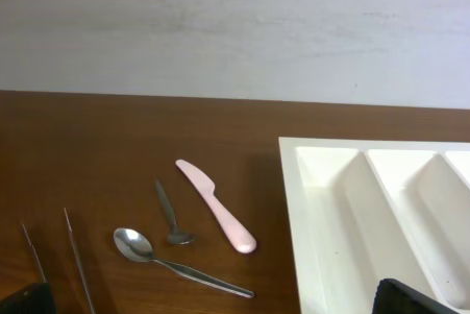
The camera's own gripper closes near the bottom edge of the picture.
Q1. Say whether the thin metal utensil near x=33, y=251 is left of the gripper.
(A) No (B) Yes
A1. B

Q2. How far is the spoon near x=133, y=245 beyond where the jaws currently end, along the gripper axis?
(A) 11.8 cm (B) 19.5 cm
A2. B

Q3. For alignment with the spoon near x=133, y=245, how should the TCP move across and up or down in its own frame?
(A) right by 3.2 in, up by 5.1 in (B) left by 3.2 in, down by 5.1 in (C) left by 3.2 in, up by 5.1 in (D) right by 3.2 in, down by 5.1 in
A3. B

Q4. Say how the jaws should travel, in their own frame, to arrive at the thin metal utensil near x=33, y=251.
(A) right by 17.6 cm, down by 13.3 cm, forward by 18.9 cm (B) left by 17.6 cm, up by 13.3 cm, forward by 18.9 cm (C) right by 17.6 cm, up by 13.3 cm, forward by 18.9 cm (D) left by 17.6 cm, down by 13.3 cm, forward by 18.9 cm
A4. D

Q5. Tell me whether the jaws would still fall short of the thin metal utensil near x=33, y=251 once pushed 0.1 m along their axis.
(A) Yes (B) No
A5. A

